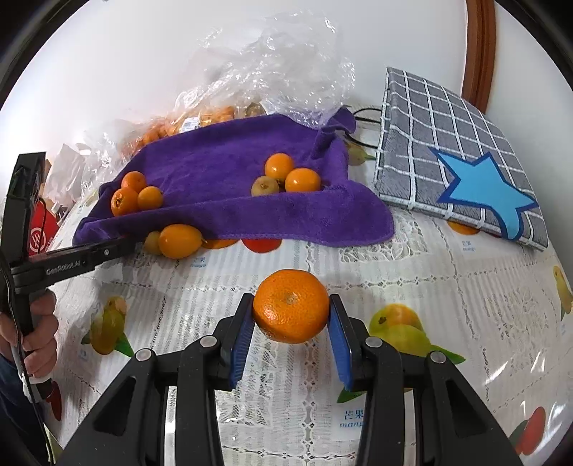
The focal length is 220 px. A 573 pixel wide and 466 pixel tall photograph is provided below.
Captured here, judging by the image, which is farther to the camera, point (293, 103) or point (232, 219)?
point (293, 103)

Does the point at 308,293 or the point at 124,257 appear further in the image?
the point at 124,257

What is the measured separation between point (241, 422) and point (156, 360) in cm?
7.7

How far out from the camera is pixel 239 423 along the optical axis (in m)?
0.101

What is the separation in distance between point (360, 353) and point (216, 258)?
14.8 cm

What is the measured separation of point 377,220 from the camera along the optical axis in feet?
0.550

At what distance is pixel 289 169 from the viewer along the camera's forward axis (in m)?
0.212

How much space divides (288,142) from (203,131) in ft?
0.485

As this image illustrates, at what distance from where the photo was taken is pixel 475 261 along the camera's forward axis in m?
0.146

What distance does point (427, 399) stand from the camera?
50mm

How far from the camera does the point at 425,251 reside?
161mm

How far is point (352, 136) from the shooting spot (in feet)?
0.971

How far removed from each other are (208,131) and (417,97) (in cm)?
34.6

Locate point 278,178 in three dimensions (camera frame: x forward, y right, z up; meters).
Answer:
(0.213, -0.012, 0.065)

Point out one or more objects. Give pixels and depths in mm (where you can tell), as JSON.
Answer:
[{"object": "blue star", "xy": [457, 161], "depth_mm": 203}, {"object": "fruit-printed lace tablecloth", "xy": [429, 272]}, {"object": "mandarin", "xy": [291, 306], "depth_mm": 101}, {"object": "purple towel", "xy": [222, 172], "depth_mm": 261}]

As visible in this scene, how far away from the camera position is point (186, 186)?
25.6cm

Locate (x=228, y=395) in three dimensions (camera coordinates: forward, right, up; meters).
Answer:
(0.113, -0.040, -0.097)

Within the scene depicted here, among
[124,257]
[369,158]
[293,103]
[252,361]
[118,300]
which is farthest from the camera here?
[293,103]
